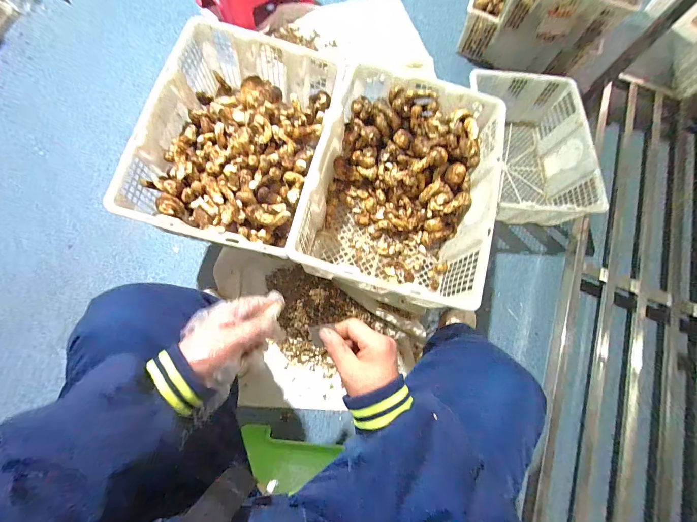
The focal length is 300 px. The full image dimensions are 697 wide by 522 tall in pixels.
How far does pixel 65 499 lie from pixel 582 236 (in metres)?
1.12

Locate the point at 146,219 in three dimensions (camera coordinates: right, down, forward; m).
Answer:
(-0.358, -0.073, 0.525)

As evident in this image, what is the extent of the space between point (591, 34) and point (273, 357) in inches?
50.05

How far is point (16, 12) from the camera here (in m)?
0.99

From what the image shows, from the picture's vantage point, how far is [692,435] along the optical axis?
725mm

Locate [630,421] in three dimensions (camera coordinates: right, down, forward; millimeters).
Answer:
(701, 398, 736)

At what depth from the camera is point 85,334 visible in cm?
32.8

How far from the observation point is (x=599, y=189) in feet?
2.60

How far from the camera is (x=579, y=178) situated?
0.84m

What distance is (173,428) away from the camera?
0.914 ft

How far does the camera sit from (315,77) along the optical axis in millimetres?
722

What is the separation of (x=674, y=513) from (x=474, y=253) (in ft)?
2.61

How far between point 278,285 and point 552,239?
84.8cm

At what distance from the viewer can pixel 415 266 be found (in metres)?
0.67

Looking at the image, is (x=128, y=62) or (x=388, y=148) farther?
(x=128, y=62)

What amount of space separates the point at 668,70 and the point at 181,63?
5.304 ft

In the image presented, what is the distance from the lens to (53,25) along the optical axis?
102.8cm

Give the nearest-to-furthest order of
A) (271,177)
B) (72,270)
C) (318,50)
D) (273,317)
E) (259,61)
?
(273,317), (271,177), (259,61), (72,270), (318,50)

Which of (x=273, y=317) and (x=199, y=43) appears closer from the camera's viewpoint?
(x=273, y=317)

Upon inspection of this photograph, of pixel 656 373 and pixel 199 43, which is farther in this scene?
pixel 656 373

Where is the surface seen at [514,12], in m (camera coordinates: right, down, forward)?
(0.493, -0.739, 0.880)

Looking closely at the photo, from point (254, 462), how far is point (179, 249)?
58.5cm

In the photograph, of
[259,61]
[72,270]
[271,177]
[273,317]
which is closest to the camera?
[273,317]
